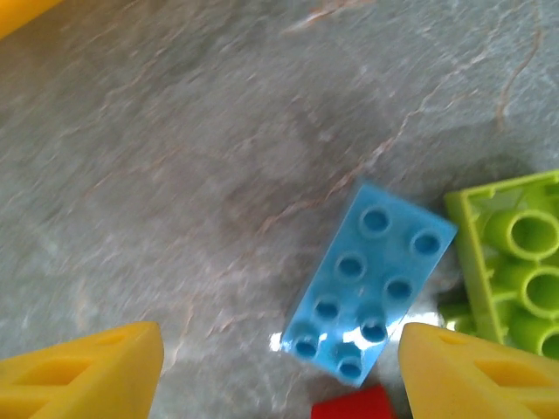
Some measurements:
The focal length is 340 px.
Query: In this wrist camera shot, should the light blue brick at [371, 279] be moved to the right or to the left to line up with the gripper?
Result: Left.
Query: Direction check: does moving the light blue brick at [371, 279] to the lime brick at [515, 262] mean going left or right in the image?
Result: Right.
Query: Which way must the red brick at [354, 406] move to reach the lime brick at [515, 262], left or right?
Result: Right.
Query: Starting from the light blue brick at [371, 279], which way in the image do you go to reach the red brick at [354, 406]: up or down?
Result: Down.
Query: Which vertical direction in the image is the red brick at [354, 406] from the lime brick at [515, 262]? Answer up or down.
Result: Down.
